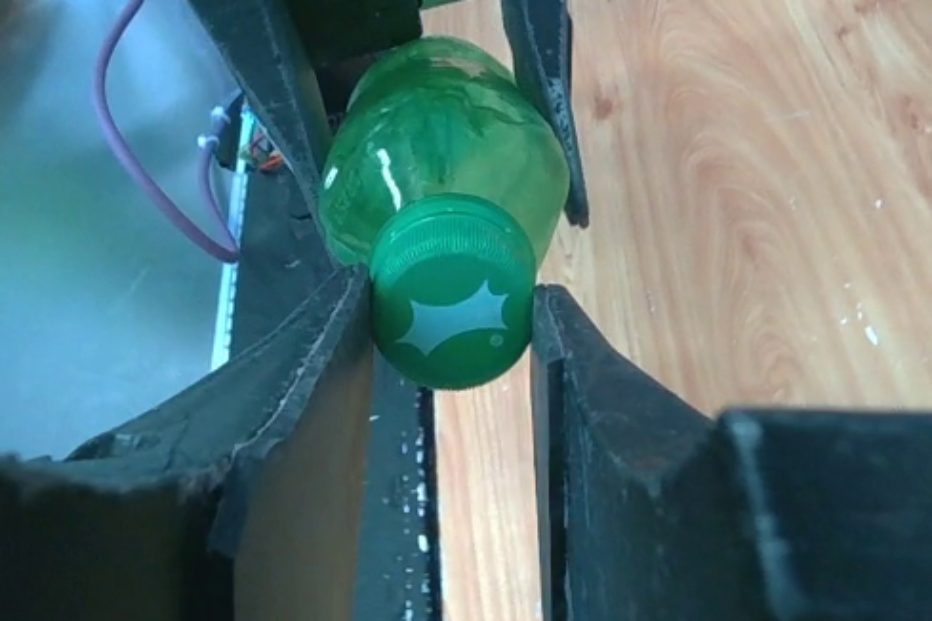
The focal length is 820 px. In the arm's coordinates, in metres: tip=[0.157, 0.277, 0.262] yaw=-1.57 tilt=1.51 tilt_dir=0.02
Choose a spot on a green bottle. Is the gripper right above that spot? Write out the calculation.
Green bottle: pixel (446, 166)
Spot straight below the gripper: (454, 294)
Error right in the picture ≈ -0.004 m
Error up in the picture ≈ 0.033 m
Picture right, in the arm's axes = (cos(yaw), sin(yaw)) = (cos(-1.57), sin(-1.57)) = (0.001, -1.000)
Picture up, in the arm's axes = (-sin(yaw), cos(yaw)) = (1.000, 0.001)
Move = error right * picture right + error up * picture up = -0.004 * (0.001, -1.000) + 0.033 * (1.000, 0.001) = (0.033, 0.004) m
Target = tip + move = (0.157, 0.277) + (0.033, 0.004) = (0.190, 0.281) m
Distance to move = sqrt(0.033^2 + 0.004^2) = 0.033 m
Lined up (within 0.02 m)? 0.033 >= 0.02, so no
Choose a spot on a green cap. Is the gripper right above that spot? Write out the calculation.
Green cap: pixel (452, 256)
Spot straight below the gripper: (454, 294)
Error right in the picture ≈ 0.005 m
Error up in the picture ≈ -0.002 m
Picture right, in the arm's axes = (cos(yaw), sin(yaw)) = (cos(-1.57), sin(-1.57)) = (0.001, -1.000)
Picture up, in the arm's axes = (-sin(yaw), cos(yaw)) = (1.000, 0.001)
Move = error right * picture right + error up * picture up = 0.005 * (0.001, -1.000) + (-0.002) * (1.000, 0.001) = (-0.002, -0.005) m
Target = tip + move = (0.157, 0.277) + (-0.002, -0.005) = (0.155, 0.272) m
Distance to move = sqrt((-0.002)^2 + (-0.005)^2) = 0.005 m
Lined up (within 0.02 m)? 0.005 < 0.02, so yes
